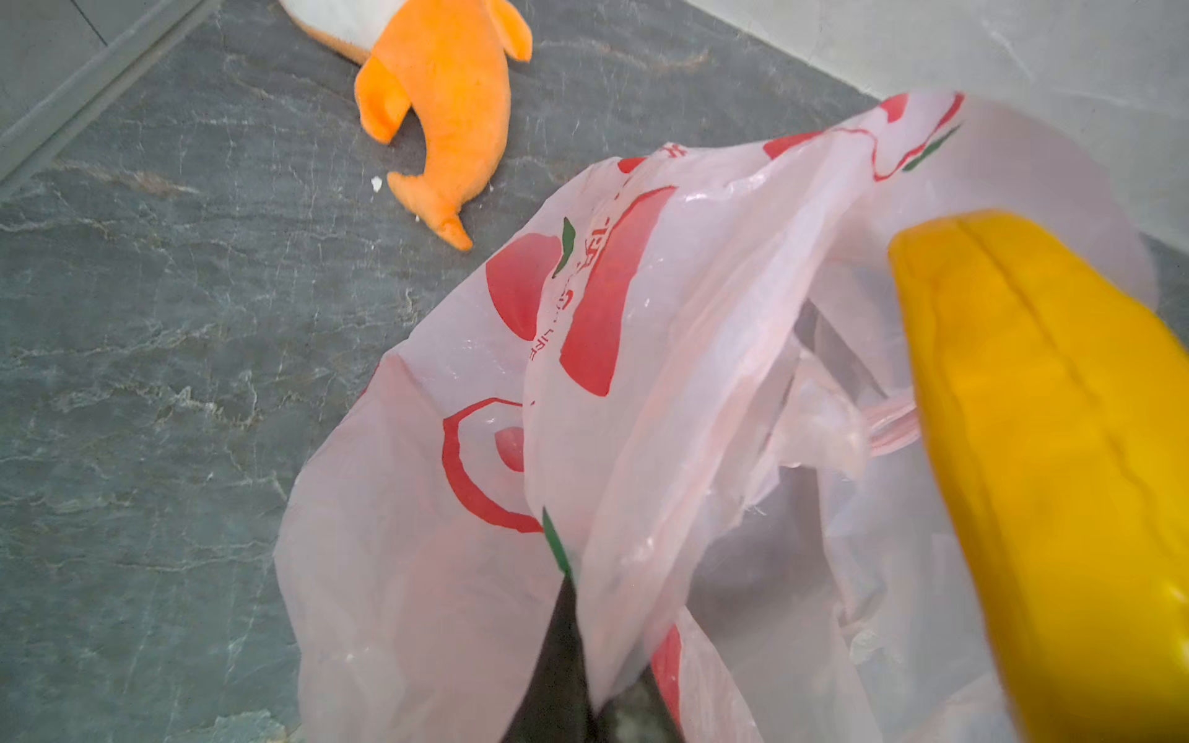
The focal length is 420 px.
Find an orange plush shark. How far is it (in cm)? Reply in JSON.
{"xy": [435, 65], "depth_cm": 24.1}
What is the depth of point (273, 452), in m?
0.205
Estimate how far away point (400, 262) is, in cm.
25.4
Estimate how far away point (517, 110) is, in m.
0.318
